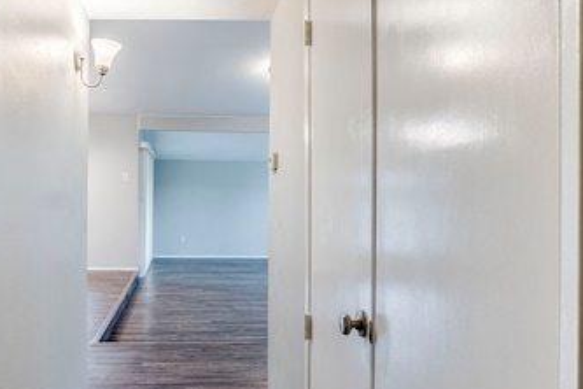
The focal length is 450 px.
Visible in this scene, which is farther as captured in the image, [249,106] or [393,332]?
[249,106]

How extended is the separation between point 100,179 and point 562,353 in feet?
20.4

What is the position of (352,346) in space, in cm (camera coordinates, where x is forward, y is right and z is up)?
(125, 15, -40)

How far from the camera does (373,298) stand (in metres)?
1.13

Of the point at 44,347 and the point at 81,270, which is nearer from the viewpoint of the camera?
the point at 44,347

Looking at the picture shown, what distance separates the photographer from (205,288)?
5853 mm

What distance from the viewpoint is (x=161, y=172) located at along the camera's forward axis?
28.7 ft

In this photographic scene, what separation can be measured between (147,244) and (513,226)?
284 inches

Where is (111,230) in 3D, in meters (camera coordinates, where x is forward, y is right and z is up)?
(6.14, -2.62, -0.51)

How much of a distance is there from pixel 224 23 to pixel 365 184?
217 cm

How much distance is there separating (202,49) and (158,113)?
8.78 ft

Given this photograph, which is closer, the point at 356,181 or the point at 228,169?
the point at 356,181

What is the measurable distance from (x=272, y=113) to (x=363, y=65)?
1129mm

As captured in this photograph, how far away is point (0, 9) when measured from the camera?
1.08m

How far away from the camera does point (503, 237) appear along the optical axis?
0.70 m

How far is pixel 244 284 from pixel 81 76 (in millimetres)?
4645

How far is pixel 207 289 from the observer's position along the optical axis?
574 cm

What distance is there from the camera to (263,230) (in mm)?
9146

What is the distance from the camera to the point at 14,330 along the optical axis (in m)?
1.19

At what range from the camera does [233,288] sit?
19.6 ft

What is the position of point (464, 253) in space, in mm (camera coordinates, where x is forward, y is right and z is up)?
(785, 262, -93)

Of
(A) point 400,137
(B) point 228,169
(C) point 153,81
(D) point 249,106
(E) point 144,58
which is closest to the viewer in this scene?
(A) point 400,137

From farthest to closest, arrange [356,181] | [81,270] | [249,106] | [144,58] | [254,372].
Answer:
[249,106]
[144,58]
[254,372]
[81,270]
[356,181]
